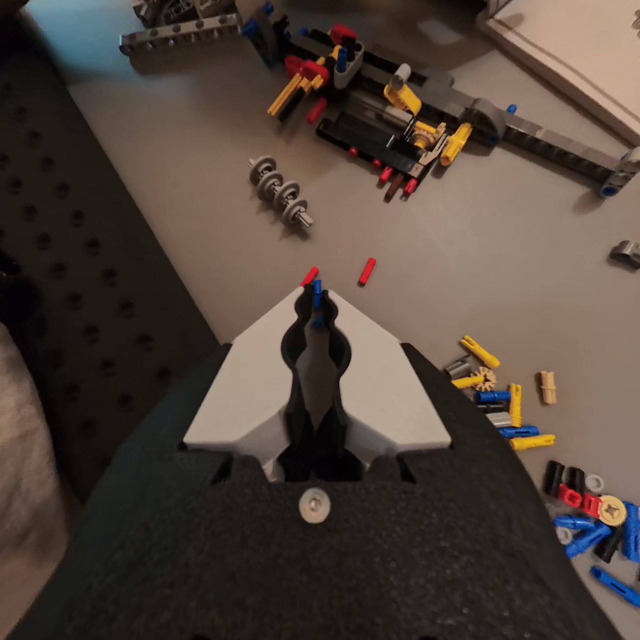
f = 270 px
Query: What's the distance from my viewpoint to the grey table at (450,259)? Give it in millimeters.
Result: Looks like 151 mm.
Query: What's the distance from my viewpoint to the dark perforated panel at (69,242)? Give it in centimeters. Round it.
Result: It's 15 cm away.
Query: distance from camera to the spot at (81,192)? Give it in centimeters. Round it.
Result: The depth is 16 cm.
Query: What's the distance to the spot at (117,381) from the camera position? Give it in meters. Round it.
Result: Its depth is about 0.14 m.
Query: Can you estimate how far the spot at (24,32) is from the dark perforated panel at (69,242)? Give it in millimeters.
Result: ~170 mm
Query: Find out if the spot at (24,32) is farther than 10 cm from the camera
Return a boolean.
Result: true
